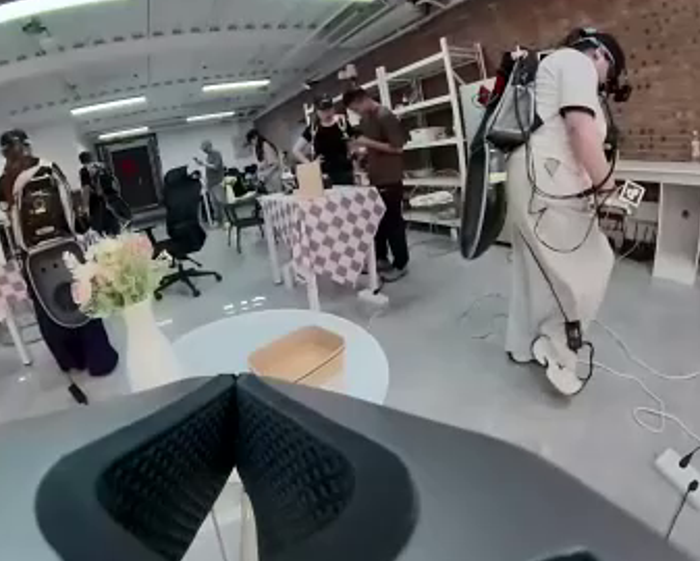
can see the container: Yes
